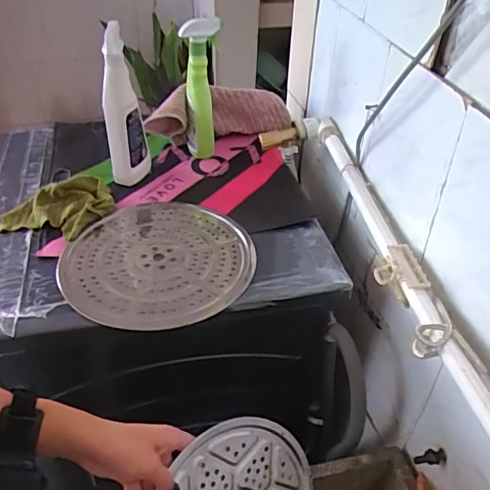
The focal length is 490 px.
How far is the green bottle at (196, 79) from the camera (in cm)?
87.1
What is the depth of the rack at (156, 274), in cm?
72.9
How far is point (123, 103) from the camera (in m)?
0.760
